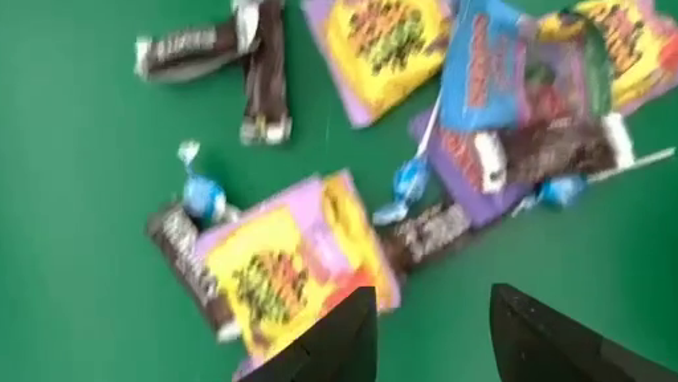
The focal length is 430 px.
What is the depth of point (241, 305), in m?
0.234
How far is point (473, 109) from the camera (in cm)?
23.4
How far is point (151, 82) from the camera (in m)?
0.262
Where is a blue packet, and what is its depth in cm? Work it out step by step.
Pixel: (484, 81)
Edge pixels: (445, 64), (524, 68)
Span in the image = √((524 − 445)² + (68 − 64)²) = 79 px
Actual span ≈ 4.2 cm
Depth = focal length × actual span ÷ span in the image = 430 × 4.2 ÷ 79 = 22.9 cm
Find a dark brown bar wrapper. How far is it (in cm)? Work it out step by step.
Pixel: (171, 230)
Edge pixels: (159, 211), (239, 331)
Span in the image = √((239 − 159)² + (331 − 211)²) = 144 px
Actual span ≈ 8.3 cm
Depth = focal length × actual span ÷ span in the image = 430 × 8.3 ÷ 144 = 24.8 cm
